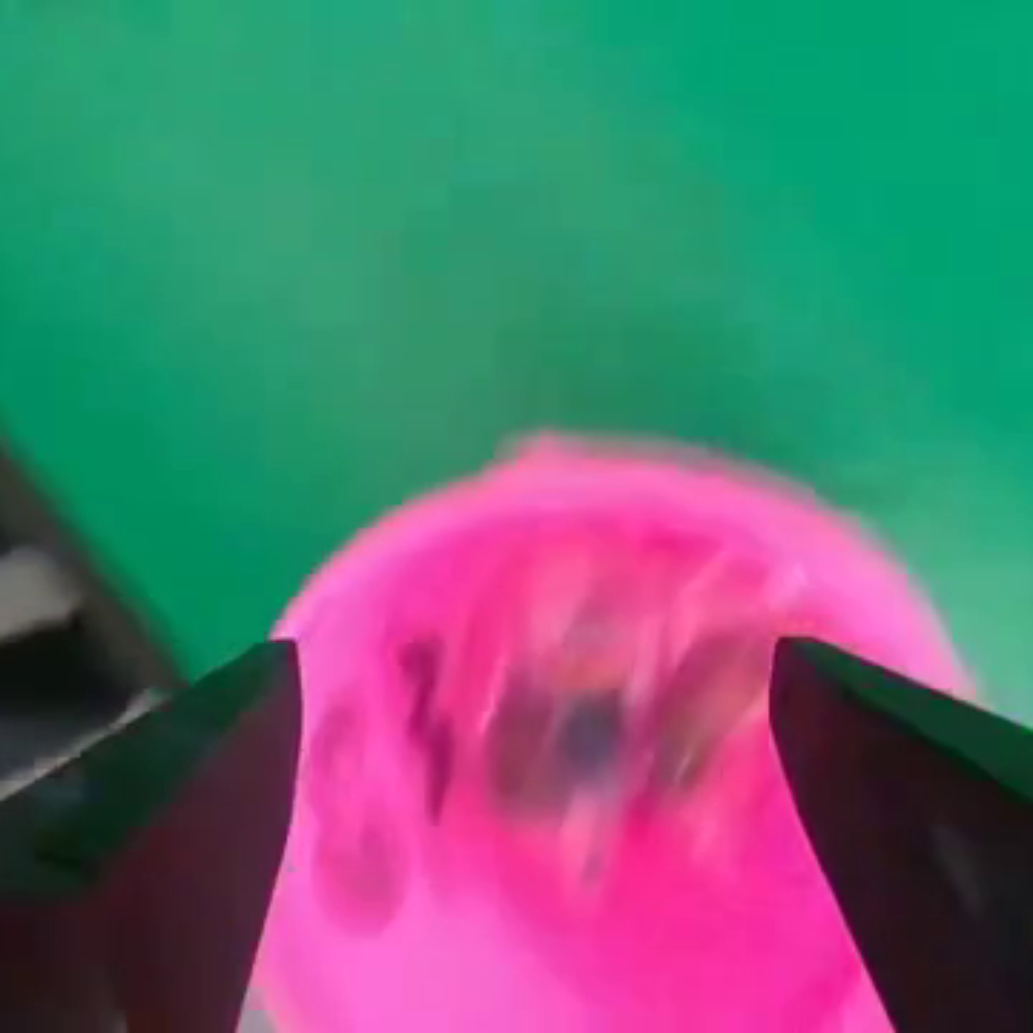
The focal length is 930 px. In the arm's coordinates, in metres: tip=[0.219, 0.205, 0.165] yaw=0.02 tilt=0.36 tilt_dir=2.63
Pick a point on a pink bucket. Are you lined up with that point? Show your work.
Pink bucket: at (552, 876)
Where the gripper would land: (686, 476)
Offset right in the picture: about -0.024 m
Offset up in the picture: about -0.097 m
Picture right, in the arm's axes = (cos(yaw), sin(yaw)) = (cos(0.02), sin(0.02)) = (1.000, 0.020)
Picture up, in the arm's axes = (-sin(yaw), cos(yaw)) = (-0.020, 1.000)
Move = offset right * picture right + offset up * picture up = -0.024 * (1.000, 0.020) + (-0.097) * (-0.020, 1.000) = (-0.022, -0.097) m
Target = tip + move = (0.219, 0.205) + (-0.022, -0.097) = (0.197, 0.108) m
Length of the move = sqrt((-0.022)^2 + (-0.097)^2) = 0.099 m
Lined up (within 0.02 m)? 0.099 >= 0.02, so no
